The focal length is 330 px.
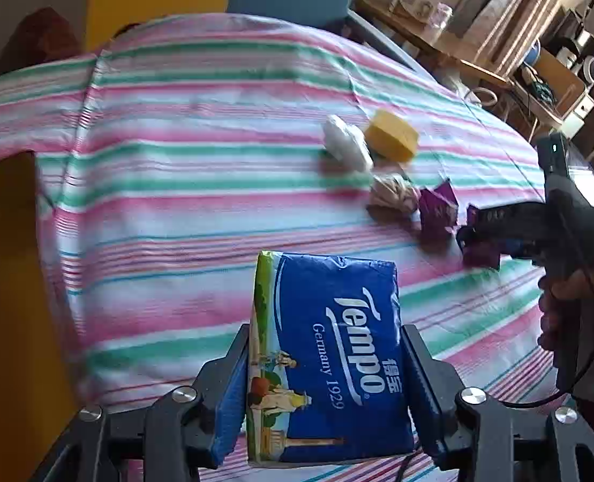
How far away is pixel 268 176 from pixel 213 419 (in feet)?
0.828

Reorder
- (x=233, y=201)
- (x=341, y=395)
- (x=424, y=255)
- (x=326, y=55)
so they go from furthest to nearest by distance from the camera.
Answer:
(x=326, y=55)
(x=424, y=255)
(x=233, y=201)
(x=341, y=395)

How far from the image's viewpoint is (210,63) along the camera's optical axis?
0.365 m

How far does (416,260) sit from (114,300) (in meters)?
0.254

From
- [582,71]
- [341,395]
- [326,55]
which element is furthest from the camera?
[582,71]

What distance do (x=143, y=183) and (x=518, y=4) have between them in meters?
1.760

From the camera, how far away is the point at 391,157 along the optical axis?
1.206ft

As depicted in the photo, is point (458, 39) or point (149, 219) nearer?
point (149, 219)

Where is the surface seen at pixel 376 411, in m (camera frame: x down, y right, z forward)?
(0.053, 0.024, 0.090)

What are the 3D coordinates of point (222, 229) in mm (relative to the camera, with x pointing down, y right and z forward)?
(-9, -58, 251)

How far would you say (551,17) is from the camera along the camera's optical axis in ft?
3.351

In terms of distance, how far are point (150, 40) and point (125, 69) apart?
2.58 inches

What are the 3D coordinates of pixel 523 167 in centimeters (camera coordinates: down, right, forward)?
(-15.2, 44.9, 53.6)

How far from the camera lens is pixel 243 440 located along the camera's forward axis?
0.162 meters

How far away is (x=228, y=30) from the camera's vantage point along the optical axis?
0.393 m

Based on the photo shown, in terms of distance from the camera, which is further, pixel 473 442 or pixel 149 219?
pixel 149 219

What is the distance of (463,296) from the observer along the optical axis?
0.927 ft

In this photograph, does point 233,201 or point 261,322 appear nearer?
point 261,322

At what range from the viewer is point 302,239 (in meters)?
0.270

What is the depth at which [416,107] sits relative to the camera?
19.79 inches

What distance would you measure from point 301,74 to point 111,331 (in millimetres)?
377

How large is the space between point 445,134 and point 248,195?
1.220 ft

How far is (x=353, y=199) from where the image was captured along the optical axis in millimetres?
318
